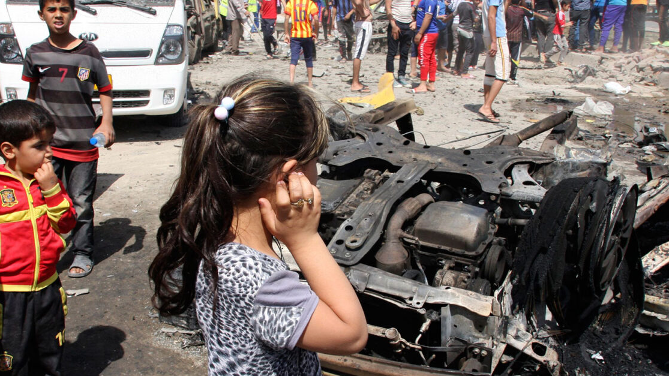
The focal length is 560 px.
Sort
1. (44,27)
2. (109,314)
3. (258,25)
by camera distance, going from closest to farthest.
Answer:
1. (109,314)
2. (44,27)
3. (258,25)

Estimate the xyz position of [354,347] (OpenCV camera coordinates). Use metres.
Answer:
(0.05, 0.40, 1.39)

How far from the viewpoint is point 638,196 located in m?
3.68

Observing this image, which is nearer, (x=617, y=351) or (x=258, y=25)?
(x=617, y=351)

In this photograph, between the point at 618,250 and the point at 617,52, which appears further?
the point at 617,52

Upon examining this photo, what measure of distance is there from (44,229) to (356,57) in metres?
8.62

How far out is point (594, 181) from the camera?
3.26 m

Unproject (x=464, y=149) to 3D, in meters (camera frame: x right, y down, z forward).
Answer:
(1.01, -0.30, 4.38)

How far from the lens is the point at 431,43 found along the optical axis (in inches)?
440

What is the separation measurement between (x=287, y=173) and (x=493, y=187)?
8.65 feet

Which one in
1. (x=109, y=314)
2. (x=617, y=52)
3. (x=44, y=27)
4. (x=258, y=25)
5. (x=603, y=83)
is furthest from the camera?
(x=258, y=25)

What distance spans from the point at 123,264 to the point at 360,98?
5.96m

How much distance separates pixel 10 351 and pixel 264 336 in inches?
76.2

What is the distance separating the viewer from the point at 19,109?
2782 mm

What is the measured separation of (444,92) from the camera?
1166 centimetres

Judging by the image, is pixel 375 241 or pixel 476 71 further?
pixel 476 71

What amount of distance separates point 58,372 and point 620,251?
3.20m

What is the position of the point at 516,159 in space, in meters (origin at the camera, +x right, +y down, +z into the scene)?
(1.35, -0.21, 4.16)

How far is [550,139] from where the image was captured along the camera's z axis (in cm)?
493

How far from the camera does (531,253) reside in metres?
3.00

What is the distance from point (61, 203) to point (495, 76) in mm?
7437

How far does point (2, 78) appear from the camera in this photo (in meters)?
6.69

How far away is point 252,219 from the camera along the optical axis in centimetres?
149
